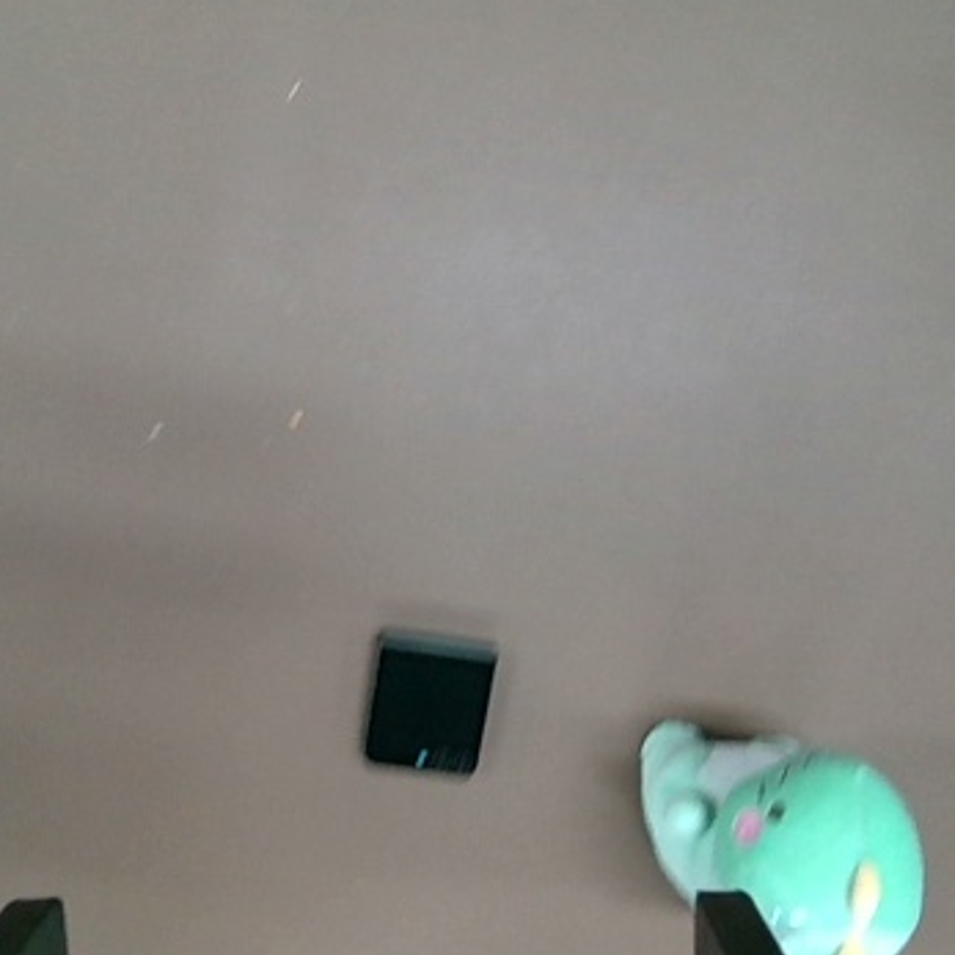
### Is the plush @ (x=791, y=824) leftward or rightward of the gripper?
Right

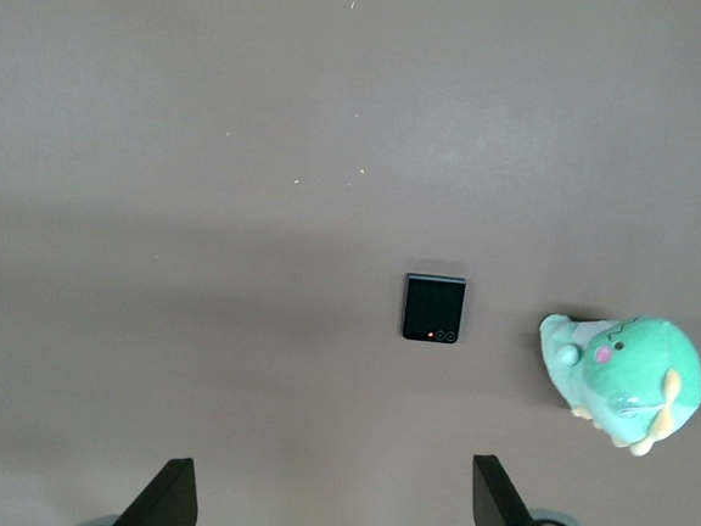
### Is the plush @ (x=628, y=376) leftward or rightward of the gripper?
Right

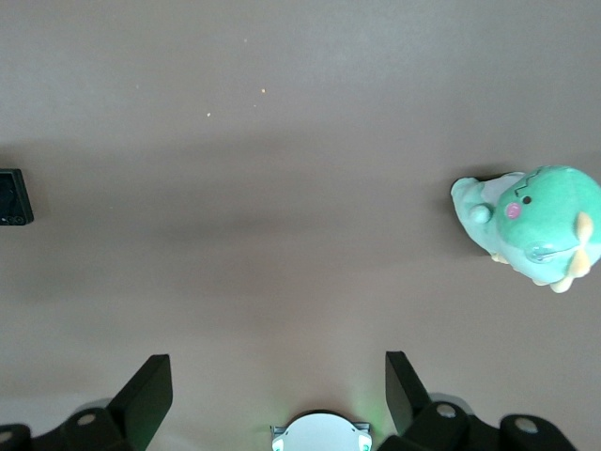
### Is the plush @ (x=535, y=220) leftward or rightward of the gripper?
Right

